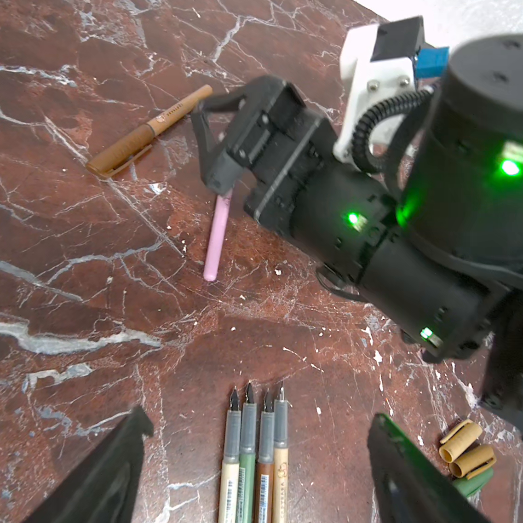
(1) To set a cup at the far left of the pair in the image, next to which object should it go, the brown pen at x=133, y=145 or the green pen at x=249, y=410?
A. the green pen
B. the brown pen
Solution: B
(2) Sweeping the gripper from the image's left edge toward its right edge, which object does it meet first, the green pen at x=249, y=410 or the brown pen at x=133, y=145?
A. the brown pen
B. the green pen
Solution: A
